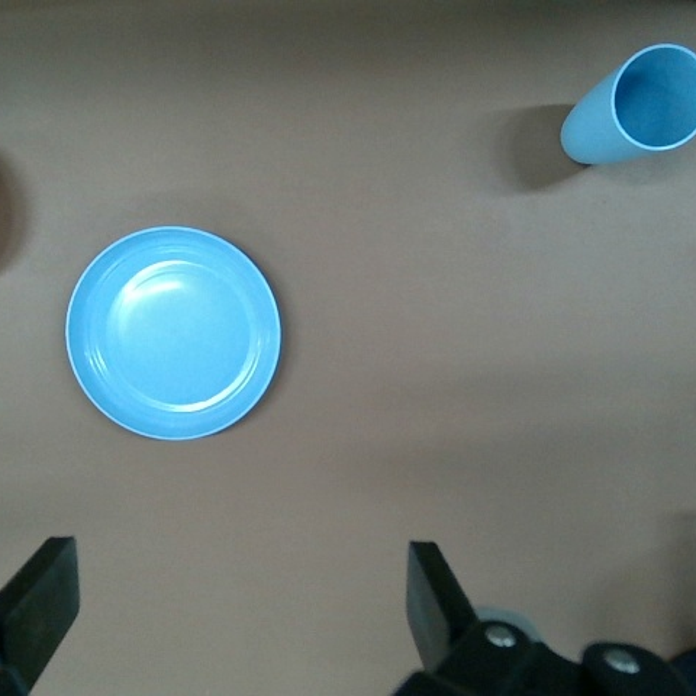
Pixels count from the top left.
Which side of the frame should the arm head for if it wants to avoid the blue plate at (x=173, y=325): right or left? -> Right
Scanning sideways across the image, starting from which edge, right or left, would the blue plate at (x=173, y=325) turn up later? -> Right
